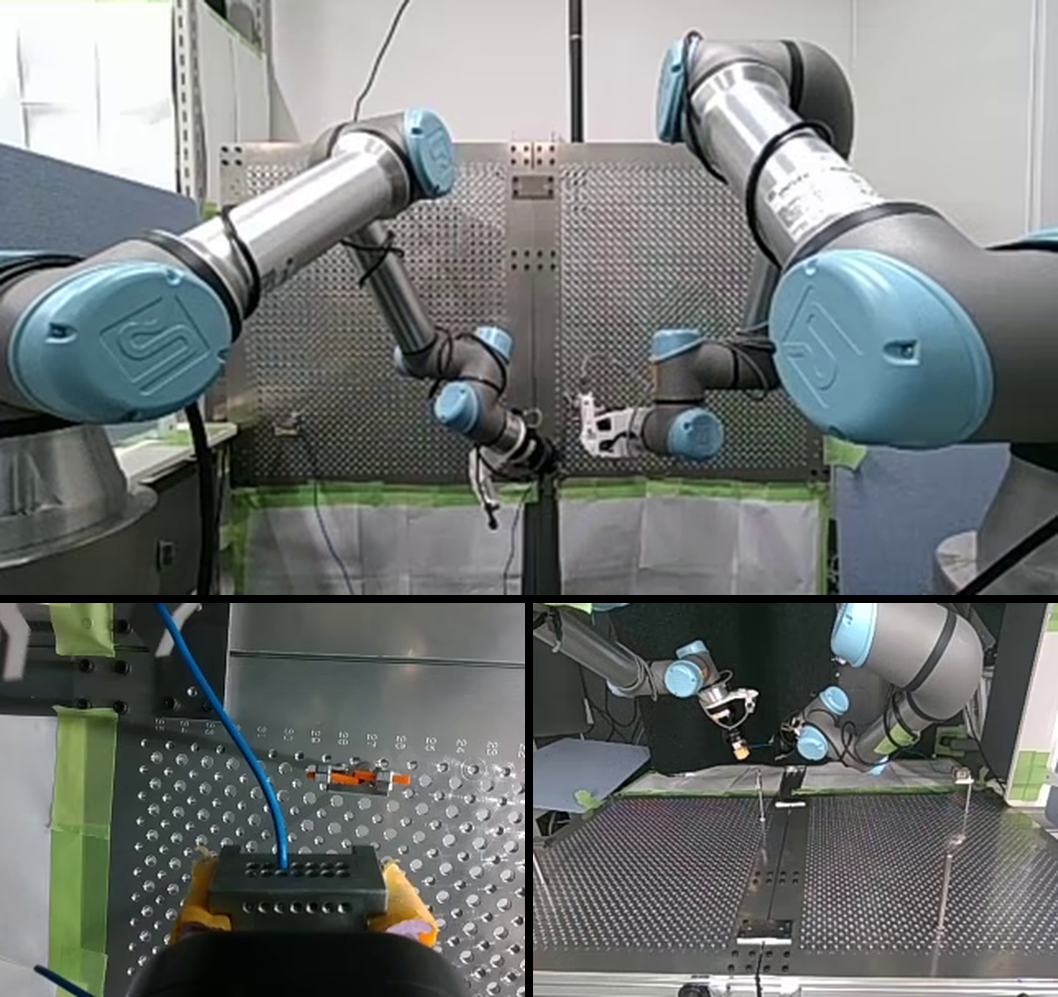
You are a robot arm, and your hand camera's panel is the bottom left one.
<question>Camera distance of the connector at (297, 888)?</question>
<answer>11.3 centimeters</answer>
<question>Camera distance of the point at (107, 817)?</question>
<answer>39.5 centimeters</answer>
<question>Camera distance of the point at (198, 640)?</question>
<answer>36.7 centimeters</answer>
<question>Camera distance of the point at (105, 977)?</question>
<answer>40.2 centimeters</answer>
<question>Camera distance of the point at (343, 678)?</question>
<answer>34.8 centimeters</answer>
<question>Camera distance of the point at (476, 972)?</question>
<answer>33.8 centimeters</answer>
